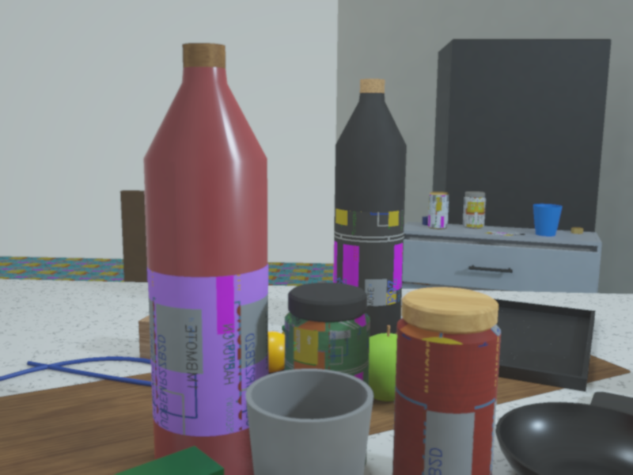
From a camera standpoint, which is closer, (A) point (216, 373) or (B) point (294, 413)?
(B) point (294, 413)

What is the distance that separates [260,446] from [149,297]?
0.167 m

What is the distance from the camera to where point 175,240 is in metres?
0.429

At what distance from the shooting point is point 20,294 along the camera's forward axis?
3.180ft

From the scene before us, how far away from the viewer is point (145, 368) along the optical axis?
0.681 m

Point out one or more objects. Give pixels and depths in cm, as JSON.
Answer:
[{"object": "jar", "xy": [445, 383], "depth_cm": 40.5}, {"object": "bottle", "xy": [206, 266], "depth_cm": 43.0}]

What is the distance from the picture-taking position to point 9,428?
544 millimetres

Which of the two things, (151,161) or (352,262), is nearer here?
(151,161)

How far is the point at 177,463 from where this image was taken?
400 mm

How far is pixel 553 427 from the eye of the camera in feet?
1.690

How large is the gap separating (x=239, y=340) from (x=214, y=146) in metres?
0.135

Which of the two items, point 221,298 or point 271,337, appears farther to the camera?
point 271,337

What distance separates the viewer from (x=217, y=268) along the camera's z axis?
1.418 ft

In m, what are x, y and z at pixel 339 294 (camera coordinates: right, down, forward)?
(0.017, 0.041, 0.457)

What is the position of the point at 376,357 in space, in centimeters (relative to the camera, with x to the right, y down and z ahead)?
(5.4, 10.9, 58.2)

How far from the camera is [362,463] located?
1.136 feet

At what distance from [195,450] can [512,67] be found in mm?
2286

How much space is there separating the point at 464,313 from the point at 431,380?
4.8 cm
